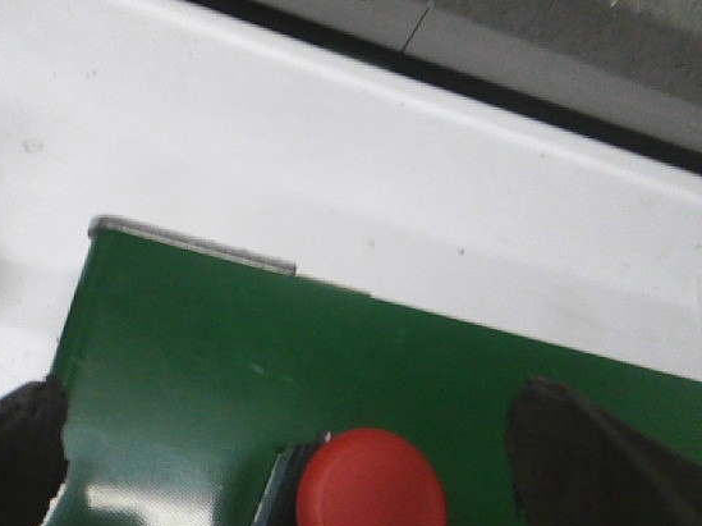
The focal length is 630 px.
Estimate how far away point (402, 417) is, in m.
0.239
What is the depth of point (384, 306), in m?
0.252
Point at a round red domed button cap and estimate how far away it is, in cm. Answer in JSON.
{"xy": [371, 502], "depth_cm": 15.3}
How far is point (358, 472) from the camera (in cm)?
15.5
